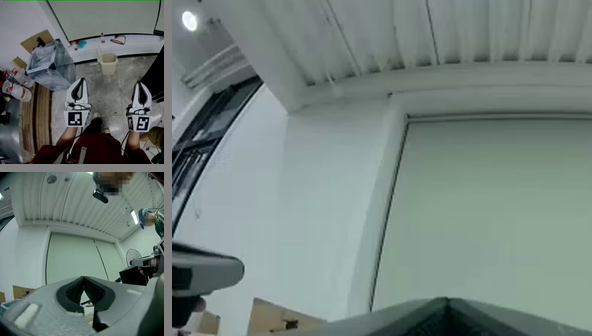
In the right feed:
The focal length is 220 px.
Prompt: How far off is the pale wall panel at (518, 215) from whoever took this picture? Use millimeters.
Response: 1080 millimeters

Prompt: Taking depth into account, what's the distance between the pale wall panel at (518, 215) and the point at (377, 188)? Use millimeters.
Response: 866 millimeters

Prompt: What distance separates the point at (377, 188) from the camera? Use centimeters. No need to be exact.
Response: 138 centimeters

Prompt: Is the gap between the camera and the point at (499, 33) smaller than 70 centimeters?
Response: no

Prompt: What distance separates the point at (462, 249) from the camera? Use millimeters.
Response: 1113 millimeters

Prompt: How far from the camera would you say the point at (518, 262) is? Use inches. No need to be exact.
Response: 37 inches

